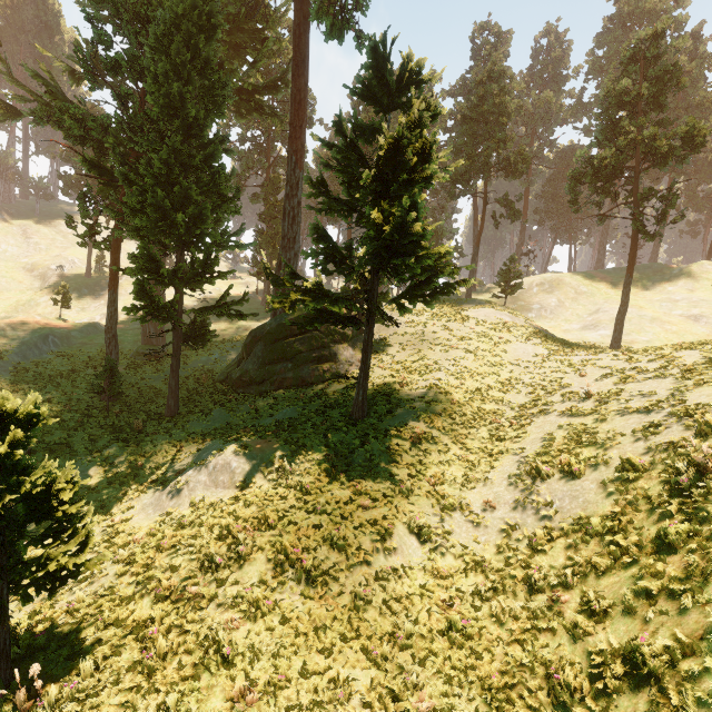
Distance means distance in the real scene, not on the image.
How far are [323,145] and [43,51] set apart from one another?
109 ft

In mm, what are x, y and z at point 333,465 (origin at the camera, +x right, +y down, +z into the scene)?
(-889, 4273, 13883)

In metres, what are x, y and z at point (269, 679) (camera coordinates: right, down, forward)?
(-1.61, 6.05, 6.66)

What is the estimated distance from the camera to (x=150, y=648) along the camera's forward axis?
735 cm

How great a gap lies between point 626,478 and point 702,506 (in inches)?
85.4

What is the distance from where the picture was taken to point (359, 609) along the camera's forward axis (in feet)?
28.1

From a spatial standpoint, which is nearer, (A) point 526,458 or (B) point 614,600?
(B) point 614,600

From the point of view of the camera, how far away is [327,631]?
25.8ft

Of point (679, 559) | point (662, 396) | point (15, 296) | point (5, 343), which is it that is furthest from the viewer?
point (15, 296)

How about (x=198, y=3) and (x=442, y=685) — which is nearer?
(x=442, y=685)

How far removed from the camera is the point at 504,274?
37938 mm

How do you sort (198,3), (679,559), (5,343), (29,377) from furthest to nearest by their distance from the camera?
(5,343) > (29,377) > (198,3) > (679,559)

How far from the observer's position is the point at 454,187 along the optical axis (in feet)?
126

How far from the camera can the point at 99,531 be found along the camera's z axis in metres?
13.1

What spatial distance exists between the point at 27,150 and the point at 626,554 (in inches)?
4301

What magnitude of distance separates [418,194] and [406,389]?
10.4 metres

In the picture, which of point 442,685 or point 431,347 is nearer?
point 442,685

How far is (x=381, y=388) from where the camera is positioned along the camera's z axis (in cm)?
2056

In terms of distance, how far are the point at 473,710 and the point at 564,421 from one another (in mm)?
10718

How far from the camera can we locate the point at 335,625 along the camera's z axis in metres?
8.00

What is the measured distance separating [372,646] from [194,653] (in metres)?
3.71

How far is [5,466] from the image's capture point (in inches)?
297

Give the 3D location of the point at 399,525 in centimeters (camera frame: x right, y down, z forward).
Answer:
(138, 531, 1114)
